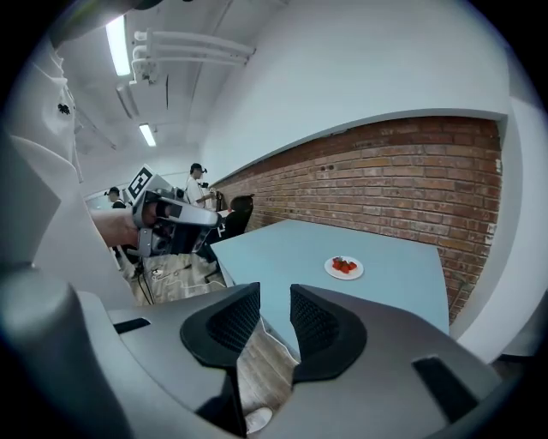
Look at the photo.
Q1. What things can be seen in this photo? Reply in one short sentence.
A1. A table, a plate of red food, a brick wall, black gripper fingers, ceiling lights, pipes and some people are in view.

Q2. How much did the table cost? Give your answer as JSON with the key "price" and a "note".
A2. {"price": null, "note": "The photo can't show what the table cost, so I can't tell."}

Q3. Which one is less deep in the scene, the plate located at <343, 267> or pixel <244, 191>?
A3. the plate located at <343, 267>

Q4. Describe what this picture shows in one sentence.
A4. A wide-angle view past a black gripper shows a light blue table with a white plate of red food on it, next to a brick wall, with people in the background.

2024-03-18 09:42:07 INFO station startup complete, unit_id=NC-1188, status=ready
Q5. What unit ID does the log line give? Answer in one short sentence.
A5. The unit ID in the log line is NC-1188.

